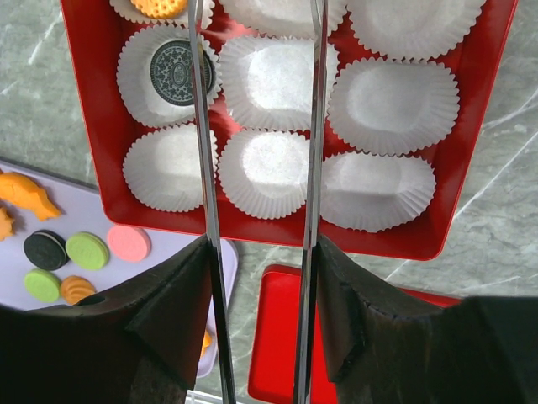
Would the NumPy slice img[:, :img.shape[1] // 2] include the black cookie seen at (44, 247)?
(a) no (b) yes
(b) yes
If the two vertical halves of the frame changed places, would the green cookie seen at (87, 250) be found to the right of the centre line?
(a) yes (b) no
(a) yes
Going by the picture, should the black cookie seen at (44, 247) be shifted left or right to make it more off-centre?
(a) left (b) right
(a) left
